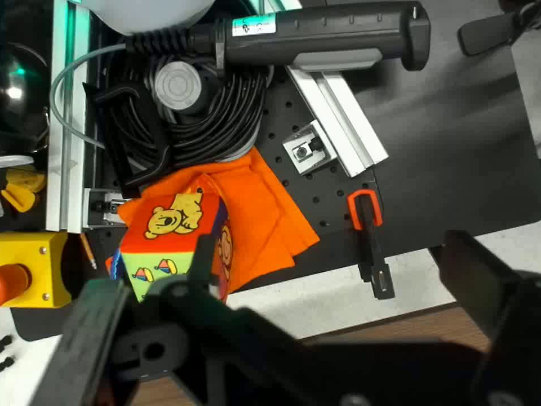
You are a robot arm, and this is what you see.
Comparing point (x=289, y=371) and point (x=131, y=192), the smaller distance from the camera belongs to point (x=289, y=371).
Point (x=432, y=274) sits 1076 millimetres from the camera.
The actual distance between point (x=216, y=182) and point (x=289, y=371) is close to 338 millimetres.
Along the camera's viewing axis, point (x=393, y=114) is 419 millimetres out.
The Euclidean distance from point (x=432, y=274) to point (x=393, y=114) measures 769 millimetres.
Point (x=523, y=131) lies at roughly 410 millimetres from the camera.
